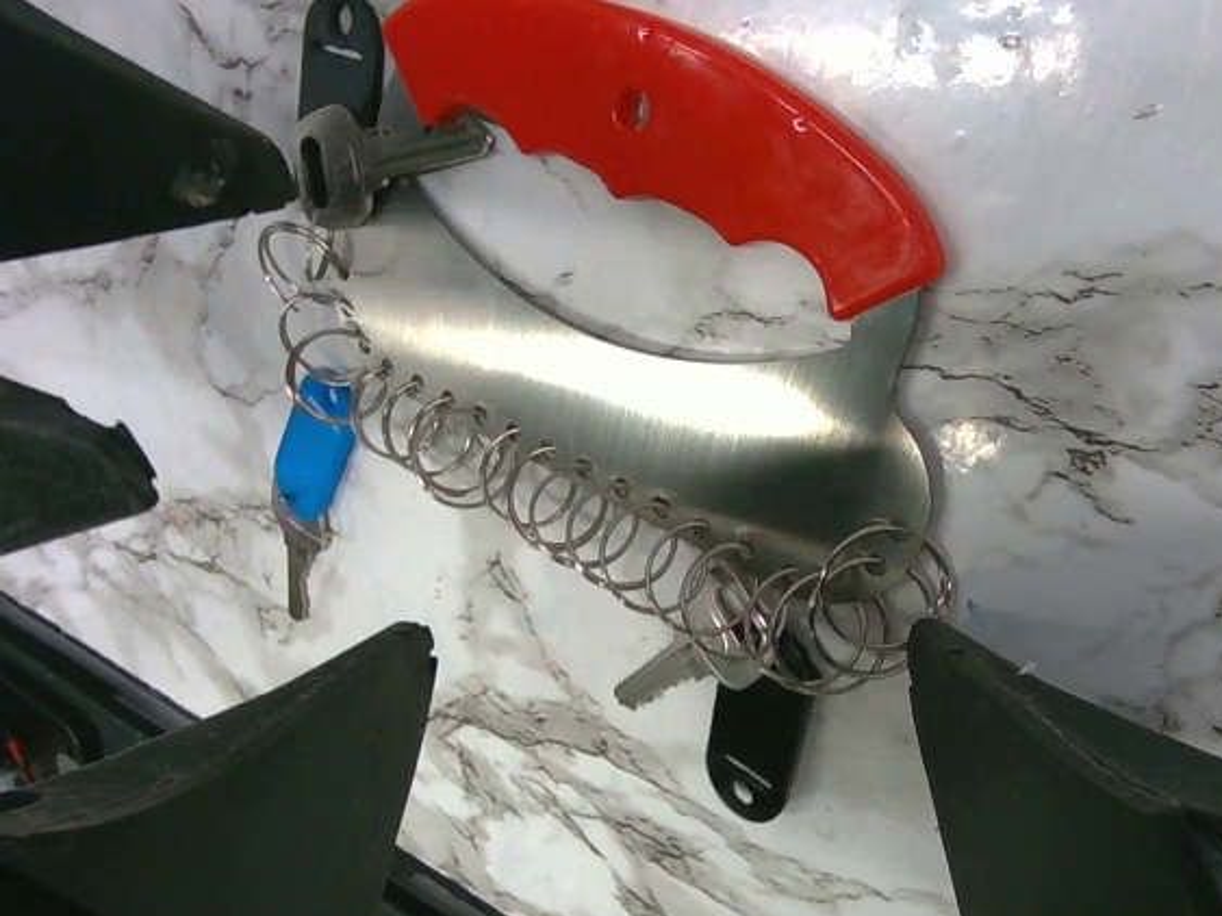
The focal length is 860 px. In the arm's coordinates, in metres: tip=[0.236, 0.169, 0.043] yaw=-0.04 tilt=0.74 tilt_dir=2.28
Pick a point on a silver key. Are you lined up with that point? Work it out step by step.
Silver key: pixel (344, 163)
Where the gripper would land, going straight down: (743, 581)
Gap right in the image: about -0.094 m
Gap up in the image: about 0.081 m
Image right, in the arm's axes = (cos(yaw), sin(yaw)) = (cos(-0.04), sin(-0.04)) = (0.999, -0.040)
Image up, in the arm's axes = (-sin(yaw), cos(yaw)) = (0.040, 0.999)
Move = gap right * image right + gap up * image up = -0.094 * (0.999, -0.040) + 0.081 * (0.040, 0.999) = (-0.091, 0.085) m
New position = tip + move = (0.236, 0.169) + (-0.091, 0.085) = (0.145, 0.254) m
Length of the move = sqrt((-0.091)^2 + 0.085^2) = 0.125 m
Lined up (within 0.02 m)? 0.125 >= 0.02, so no
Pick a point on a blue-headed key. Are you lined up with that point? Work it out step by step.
Blue-headed key: pixel (315, 450)
Where the gripper would land, going straight down: (743, 581)
Gap right in the image: about -0.131 m
Gap up in the image: about 0.011 m
Image right, in the arm's axes = (cos(yaw), sin(yaw)) = (cos(-0.04), sin(-0.04)) = (0.999, -0.040)
Image up, in the arm's axes = (-sin(yaw), cos(yaw)) = (0.040, 0.999)
Move = gap right * image right + gap up * image up = -0.131 * (0.999, -0.040) + 0.011 * (0.040, 0.999) = (-0.130, 0.016) m
New position = tip + move = (0.236, 0.169) + (-0.130, 0.016) = (0.106, 0.185) m
Length of the move = sqrt((-0.130)^2 + 0.016^2) = 0.131 m
Lined up (within 0.02 m)? 0.131 >= 0.02, so no
